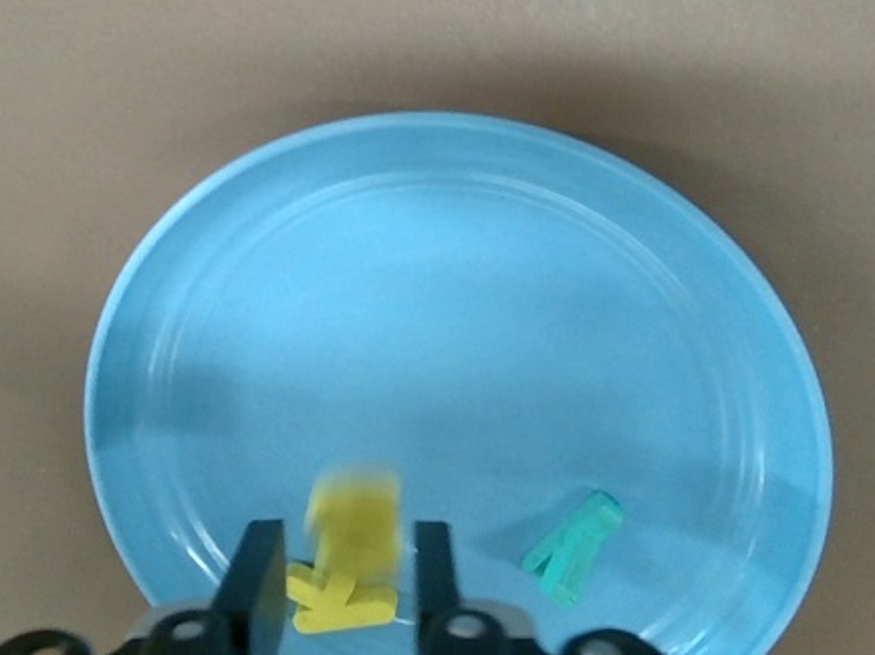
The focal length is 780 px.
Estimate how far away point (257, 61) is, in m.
0.205
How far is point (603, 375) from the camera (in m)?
0.208
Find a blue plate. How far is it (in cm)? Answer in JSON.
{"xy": [466, 303], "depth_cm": 20.8}
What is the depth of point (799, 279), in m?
0.198
